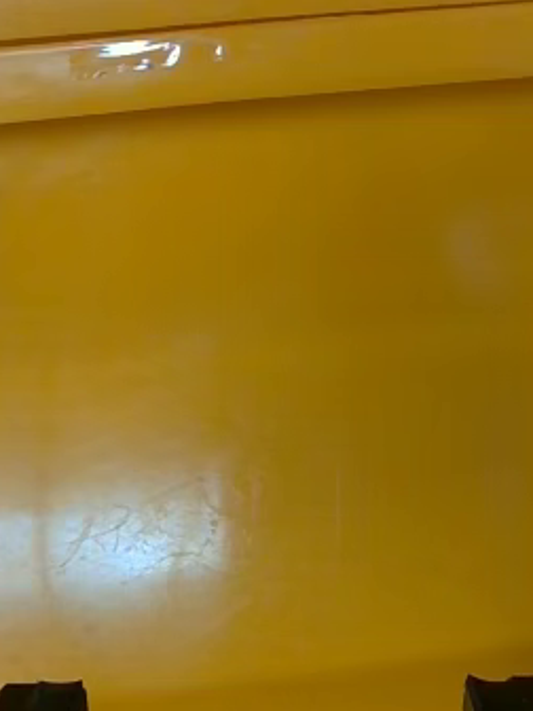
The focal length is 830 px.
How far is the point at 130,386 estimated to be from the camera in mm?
270

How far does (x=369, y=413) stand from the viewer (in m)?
0.281

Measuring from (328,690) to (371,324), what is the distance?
158mm

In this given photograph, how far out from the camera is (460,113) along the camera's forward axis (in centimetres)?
23.9

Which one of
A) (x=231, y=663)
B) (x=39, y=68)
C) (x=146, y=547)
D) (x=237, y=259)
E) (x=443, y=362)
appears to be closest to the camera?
(x=39, y=68)

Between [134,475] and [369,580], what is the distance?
0.097 metres

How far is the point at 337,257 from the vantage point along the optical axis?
256 mm

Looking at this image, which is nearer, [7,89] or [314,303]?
[7,89]

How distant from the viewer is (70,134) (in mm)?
234

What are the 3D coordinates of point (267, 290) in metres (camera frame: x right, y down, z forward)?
(0.000, -0.020, 0.259)

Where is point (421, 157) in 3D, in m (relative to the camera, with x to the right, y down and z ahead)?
(0.046, -0.059, 0.244)

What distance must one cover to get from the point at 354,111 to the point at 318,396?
93mm

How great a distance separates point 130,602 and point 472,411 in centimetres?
14.2

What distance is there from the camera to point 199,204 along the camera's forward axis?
24.6cm

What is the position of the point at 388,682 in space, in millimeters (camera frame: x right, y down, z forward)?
(48, 130, 335)

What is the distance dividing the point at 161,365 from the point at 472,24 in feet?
0.476

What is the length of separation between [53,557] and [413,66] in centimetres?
21.2

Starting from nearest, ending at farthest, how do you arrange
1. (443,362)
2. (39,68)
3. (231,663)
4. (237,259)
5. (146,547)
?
(39,68) → (237,259) → (443,362) → (146,547) → (231,663)

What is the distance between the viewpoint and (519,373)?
10.93 inches

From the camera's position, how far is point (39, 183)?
0.787ft

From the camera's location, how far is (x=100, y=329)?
0.261m

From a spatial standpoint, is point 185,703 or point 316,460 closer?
point 316,460

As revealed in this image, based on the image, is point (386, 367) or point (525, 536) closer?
point (386, 367)
